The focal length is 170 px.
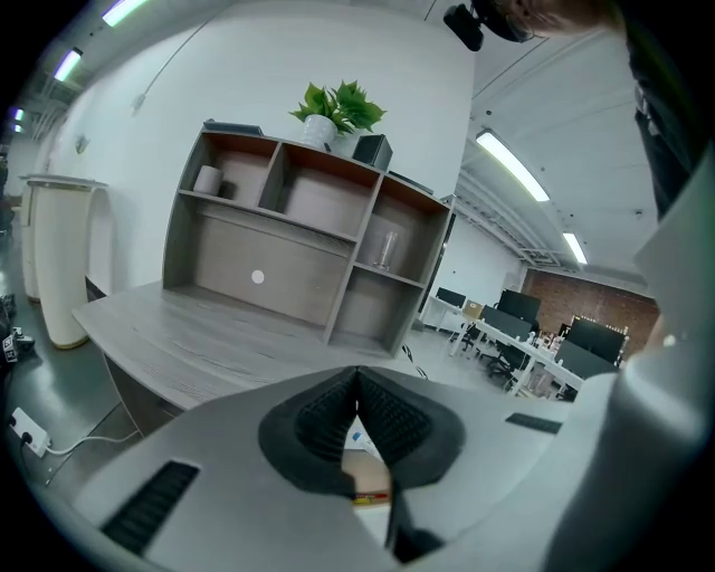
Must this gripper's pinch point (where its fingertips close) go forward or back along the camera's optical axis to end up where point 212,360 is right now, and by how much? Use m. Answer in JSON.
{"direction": "forward", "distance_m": 0.166}

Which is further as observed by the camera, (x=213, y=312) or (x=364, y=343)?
(x=364, y=343)

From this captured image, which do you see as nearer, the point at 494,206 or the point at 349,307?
the point at 349,307

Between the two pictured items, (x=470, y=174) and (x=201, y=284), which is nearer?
(x=201, y=284)

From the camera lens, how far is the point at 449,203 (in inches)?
18.89

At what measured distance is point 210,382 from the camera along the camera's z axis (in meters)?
0.226

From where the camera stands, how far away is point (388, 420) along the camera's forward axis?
0.073 meters

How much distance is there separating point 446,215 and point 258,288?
28.20 inches

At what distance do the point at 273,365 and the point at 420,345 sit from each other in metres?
2.759

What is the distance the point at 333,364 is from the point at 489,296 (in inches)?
193.70

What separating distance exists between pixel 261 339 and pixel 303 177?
1.797 ft

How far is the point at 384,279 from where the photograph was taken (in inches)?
25.20

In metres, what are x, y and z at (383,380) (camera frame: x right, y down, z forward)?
(0.016, 0.054, 0.087)

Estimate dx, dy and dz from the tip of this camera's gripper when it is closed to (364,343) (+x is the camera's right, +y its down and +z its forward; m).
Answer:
(0.025, 0.163, 0.500)

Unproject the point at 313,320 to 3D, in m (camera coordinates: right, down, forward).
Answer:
(-0.165, 0.134, 0.637)

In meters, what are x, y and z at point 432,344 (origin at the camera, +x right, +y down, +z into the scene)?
(1.424, 1.093, 2.866)

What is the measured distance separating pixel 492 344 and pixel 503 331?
2131 mm

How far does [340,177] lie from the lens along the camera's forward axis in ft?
1.737

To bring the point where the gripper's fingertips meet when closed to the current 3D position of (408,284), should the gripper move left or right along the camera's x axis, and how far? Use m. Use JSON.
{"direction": "right", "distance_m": 0.188}

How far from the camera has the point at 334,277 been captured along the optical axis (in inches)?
24.13

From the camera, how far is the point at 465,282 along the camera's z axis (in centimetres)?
358.6

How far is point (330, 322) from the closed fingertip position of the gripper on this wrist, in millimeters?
417

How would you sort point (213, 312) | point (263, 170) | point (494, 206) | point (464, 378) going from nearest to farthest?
point (213, 312) → point (263, 170) → point (464, 378) → point (494, 206)

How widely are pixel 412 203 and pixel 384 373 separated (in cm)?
60.3

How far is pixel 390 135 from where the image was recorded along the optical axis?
523mm

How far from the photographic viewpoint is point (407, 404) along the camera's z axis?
0.064 meters

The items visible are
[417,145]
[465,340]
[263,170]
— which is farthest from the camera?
[465,340]
